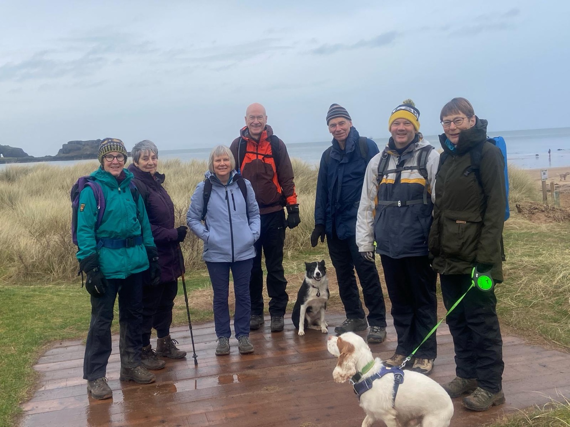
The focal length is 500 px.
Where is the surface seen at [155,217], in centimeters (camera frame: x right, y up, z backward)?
(-111, -4, -426)

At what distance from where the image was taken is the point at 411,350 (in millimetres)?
3998

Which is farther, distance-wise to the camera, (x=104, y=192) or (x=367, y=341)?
(x=367, y=341)

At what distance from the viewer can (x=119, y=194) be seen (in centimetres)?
375

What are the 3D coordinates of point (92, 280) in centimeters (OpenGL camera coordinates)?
(-137, -48, -353)

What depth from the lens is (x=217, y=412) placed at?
3.36 m

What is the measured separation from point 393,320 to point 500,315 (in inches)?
54.4

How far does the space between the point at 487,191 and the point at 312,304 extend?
7.95 feet

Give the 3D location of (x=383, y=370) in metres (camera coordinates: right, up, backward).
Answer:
(0.57, -0.90, -2.85)

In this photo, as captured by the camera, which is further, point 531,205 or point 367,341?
point 531,205

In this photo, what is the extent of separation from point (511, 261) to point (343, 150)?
339 centimetres

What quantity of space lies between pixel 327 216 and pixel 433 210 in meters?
1.48

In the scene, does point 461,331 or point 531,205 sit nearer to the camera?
point 461,331

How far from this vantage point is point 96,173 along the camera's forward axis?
3686 mm

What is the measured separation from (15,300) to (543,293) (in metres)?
6.42

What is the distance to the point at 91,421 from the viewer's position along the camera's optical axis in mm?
3336

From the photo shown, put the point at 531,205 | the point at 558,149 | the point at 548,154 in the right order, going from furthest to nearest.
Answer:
the point at 558,149 > the point at 548,154 > the point at 531,205

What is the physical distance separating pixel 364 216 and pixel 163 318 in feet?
6.68

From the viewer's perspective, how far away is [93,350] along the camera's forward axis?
373 cm

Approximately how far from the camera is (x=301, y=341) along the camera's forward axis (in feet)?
15.6

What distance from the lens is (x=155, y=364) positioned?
166 inches

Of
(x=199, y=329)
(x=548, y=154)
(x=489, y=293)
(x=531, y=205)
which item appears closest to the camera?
(x=489, y=293)

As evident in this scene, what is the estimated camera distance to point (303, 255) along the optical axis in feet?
30.2
